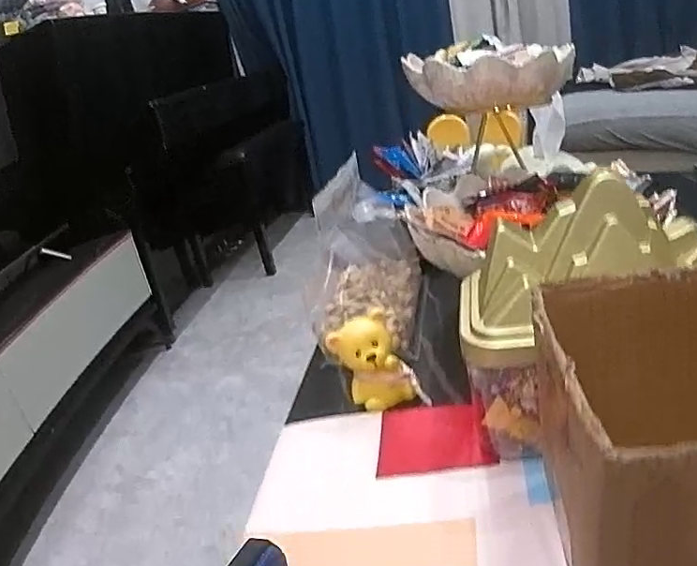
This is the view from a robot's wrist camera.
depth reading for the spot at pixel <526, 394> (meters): 0.38
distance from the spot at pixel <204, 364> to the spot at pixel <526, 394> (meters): 1.37
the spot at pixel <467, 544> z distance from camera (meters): 0.34
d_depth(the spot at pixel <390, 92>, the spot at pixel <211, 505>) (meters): 1.49
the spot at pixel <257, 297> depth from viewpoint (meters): 2.00
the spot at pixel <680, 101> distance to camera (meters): 1.73
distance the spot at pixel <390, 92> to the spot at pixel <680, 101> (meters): 1.28
